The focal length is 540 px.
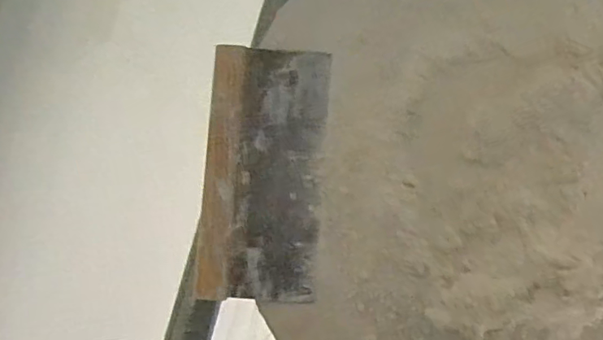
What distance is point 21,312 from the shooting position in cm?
62.8

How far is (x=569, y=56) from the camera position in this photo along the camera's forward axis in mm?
451

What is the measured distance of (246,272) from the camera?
1.623ft

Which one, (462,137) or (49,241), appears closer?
(462,137)

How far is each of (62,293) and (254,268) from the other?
0.33 meters

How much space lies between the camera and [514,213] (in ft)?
1.48

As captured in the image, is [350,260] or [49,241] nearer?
[350,260]

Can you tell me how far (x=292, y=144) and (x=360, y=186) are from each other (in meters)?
0.08

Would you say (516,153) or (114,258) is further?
(114,258)

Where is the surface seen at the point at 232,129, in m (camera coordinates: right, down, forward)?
(-0.066, -0.038, 0.512)

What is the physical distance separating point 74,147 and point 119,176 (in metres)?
0.09

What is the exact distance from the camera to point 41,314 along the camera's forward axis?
0.66 meters

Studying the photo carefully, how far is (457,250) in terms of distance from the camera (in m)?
0.46

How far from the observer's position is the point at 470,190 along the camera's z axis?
0.46 meters

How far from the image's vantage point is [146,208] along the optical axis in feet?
2.69

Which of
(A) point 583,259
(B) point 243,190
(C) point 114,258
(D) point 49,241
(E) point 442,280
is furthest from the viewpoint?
(C) point 114,258

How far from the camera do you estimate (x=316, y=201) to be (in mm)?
504

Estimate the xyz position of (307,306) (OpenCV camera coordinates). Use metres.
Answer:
(0.006, 0.125, 0.493)

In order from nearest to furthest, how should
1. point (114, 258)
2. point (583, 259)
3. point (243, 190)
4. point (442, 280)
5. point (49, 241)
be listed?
point (583, 259) → point (442, 280) → point (243, 190) → point (49, 241) → point (114, 258)

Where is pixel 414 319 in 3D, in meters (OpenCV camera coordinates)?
(0.099, 0.131, 0.474)

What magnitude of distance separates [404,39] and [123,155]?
44.5 centimetres

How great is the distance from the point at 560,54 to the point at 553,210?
0.431ft

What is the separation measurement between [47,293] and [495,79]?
56.6 centimetres
